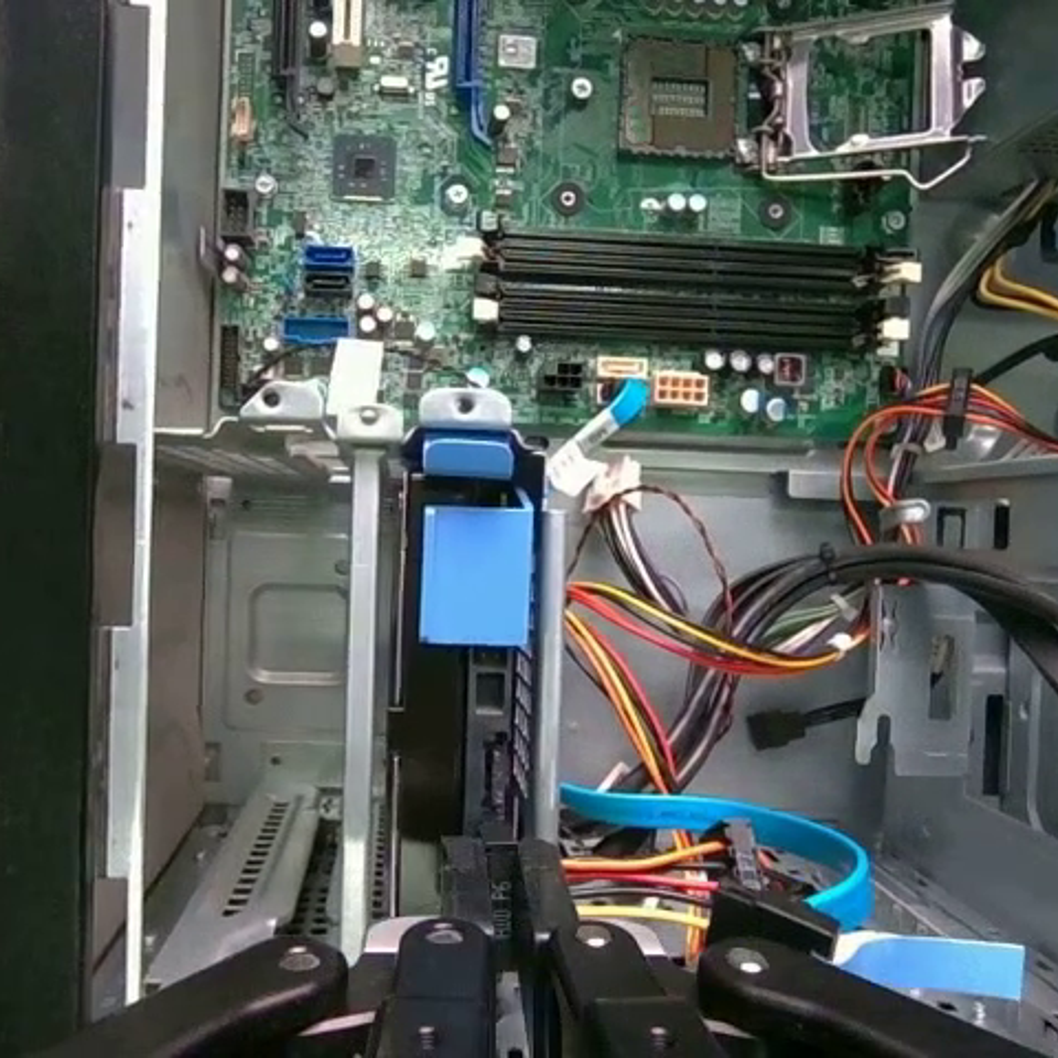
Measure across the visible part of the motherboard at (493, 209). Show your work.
Physical size ≈ 24.2 cm
Edge pixels: (221, 200), (906, 223)
Size in the image = √((906 − 221)² + (223 − 200)²) = 685 px
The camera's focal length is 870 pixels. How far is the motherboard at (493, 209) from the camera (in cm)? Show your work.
Depth = focal length × physical size / size in the image = 870 × 24.2 / 685 = 30.7 cm
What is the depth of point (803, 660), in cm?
25.8
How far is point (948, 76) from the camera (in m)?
0.288
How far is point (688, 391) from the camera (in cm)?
30.0
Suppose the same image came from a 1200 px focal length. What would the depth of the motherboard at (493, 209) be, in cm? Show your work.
Depth = focal length × physical size / size in the image = 1200 × 24.2 / 685 = 42.4 cm
